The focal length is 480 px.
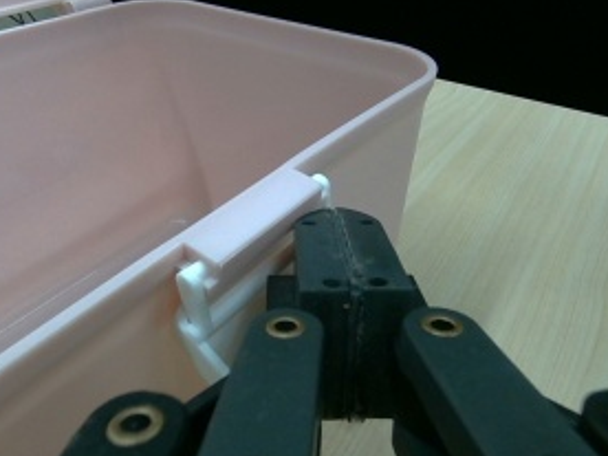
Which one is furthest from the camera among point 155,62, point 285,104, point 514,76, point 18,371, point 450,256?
point 514,76

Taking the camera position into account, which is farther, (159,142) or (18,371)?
(159,142)

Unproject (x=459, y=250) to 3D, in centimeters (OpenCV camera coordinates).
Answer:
(9.1, 1.3, 28.2)

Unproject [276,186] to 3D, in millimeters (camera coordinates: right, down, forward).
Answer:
(-5, -8, 87)

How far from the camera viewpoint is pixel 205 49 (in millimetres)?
231

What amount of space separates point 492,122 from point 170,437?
418 mm

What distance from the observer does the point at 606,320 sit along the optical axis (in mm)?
242

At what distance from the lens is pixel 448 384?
0.190 feet

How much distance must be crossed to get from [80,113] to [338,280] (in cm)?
20.0

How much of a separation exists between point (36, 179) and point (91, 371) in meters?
0.184

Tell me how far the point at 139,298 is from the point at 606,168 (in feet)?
1.240

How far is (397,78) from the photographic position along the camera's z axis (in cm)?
17.9

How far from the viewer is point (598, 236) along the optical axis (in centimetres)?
29.3

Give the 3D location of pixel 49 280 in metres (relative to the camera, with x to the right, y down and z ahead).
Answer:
(-0.129, 0.027, 0.240)

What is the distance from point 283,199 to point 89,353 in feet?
0.129

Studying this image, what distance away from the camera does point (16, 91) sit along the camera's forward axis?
0.664ft

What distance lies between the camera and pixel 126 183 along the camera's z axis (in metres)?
0.263

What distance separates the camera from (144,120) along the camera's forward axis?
0.851ft

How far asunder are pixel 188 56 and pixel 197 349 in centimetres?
19.8

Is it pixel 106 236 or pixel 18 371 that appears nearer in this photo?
pixel 18 371

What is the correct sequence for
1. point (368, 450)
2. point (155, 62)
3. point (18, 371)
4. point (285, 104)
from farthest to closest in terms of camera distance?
1. point (155, 62)
2. point (285, 104)
3. point (368, 450)
4. point (18, 371)

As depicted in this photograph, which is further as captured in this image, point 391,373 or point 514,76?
point 514,76

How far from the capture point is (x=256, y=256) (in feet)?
0.268
